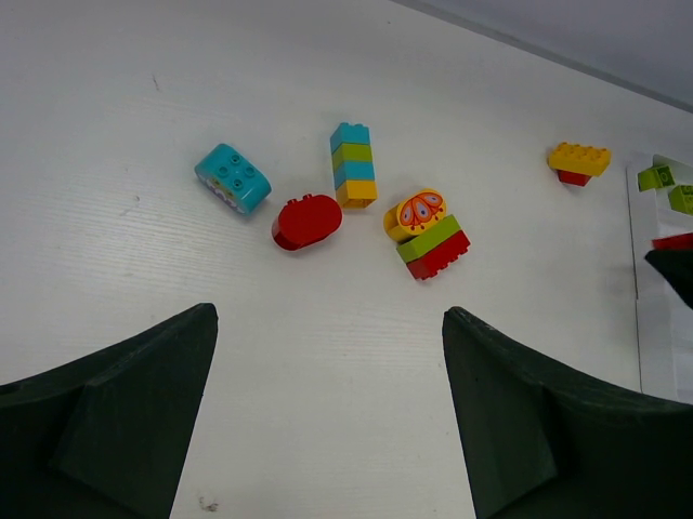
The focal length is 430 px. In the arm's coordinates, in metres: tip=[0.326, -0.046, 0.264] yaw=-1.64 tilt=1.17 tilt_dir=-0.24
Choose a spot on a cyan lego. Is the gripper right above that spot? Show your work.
Cyan lego: at (224, 170)
Spot straight below the gripper: (231, 350)
Offset right in the image ≈ -0.022 m
Offset up in the image ≈ 0.149 m
Image right, in the arm's axes = (cos(yaw), sin(yaw)) = (cos(-1.64), sin(-1.64)) = (-0.069, -0.998)
Image up, in the arm's axes = (-sin(yaw), cos(yaw)) = (0.998, -0.069)
Move = offset right × image right + offset up × image up = -0.022 × (-0.069, -0.998) + 0.149 × (0.998, -0.069) = (0.150, 0.012) m
Goal = tip + move = (0.326, -0.046) + (0.150, 0.012) = (0.476, -0.034) m
Length of the move = √(0.150² + 0.012²) = 0.150 m
Lined up (within 0.02 m)? 0.150 ≥ 0.02, so no
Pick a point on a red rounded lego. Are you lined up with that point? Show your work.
Red rounded lego: at (306, 221)
Spot straight below the gripper: (231, 350)
Offset right in the image ≈ 0.054 m
Offset up in the image ≈ 0.115 m
Image right, in the arm's axes = (cos(yaw), sin(yaw)) = (cos(-1.64), sin(-1.64)) = (-0.069, -0.998)
Image up, in the arm's axes = (-sin(yaw), cos(yaw)) = (0.998, -0.069)
Move = offset right × image right + offset up × image up = 0.054 × (-0.069, -0.998) + 0.115 × (0.998, -0.069) = (0.111, -0.062) m
Goal = tip + move = (0.326, -0.046) + (0.111, -0.062) = (0.437, -0.108) m
Length of the move = √(0.111² + (-0.062)²) = 0.127 m
Lined up (within 0.02 m)? 0.127 ≥ 0.02, so no
